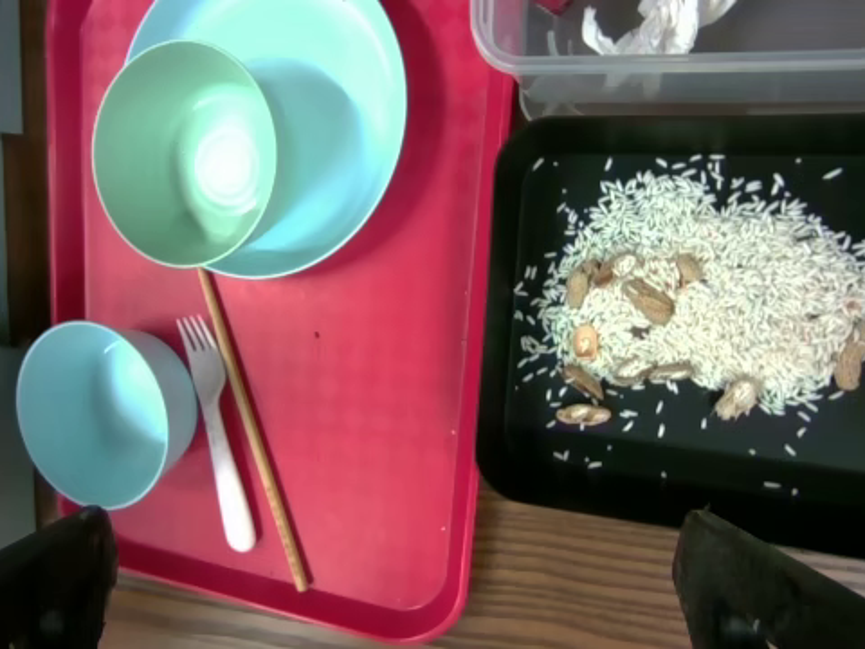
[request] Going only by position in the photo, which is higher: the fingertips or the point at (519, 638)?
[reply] The fingertips.
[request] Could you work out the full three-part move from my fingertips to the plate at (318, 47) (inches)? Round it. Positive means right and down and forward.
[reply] -2, -3, 12
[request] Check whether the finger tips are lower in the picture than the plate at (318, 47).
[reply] Yep.
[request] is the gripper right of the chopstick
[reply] Yep.
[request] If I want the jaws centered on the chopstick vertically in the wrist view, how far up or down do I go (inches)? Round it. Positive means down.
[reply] 9
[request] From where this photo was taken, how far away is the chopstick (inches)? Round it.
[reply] 15
